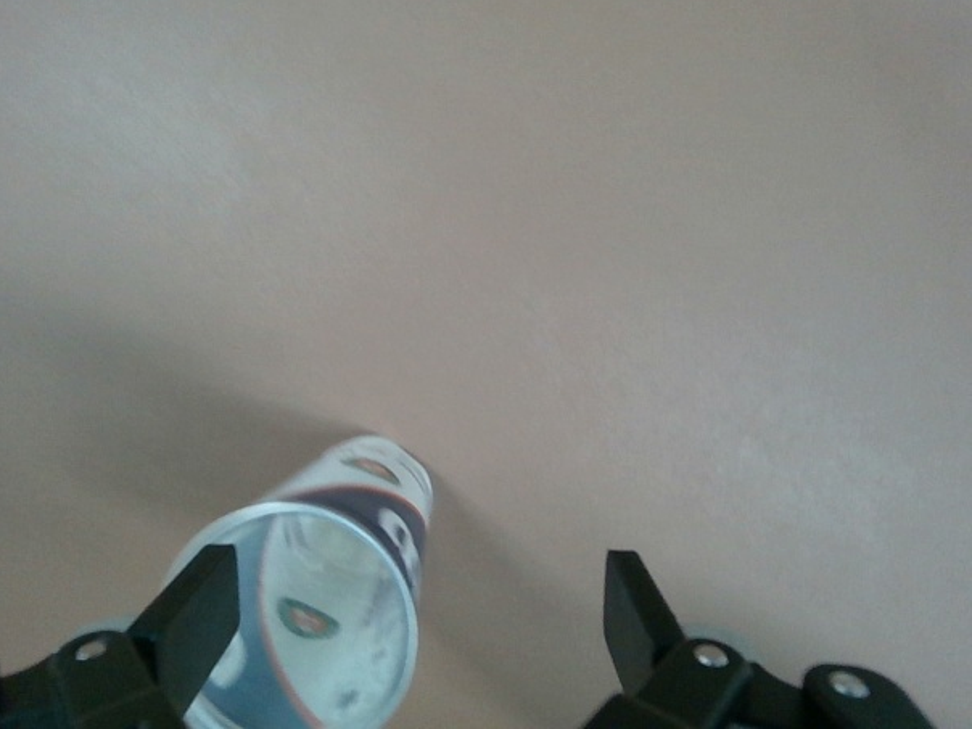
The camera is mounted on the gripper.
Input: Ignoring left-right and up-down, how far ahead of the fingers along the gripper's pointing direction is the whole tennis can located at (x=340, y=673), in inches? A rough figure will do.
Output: 1 inch
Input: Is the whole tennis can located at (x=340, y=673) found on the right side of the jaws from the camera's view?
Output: no
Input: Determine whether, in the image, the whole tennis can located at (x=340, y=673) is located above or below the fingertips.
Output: below
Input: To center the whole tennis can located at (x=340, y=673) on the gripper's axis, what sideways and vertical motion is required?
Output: left 0.028 m, down 0.041 m
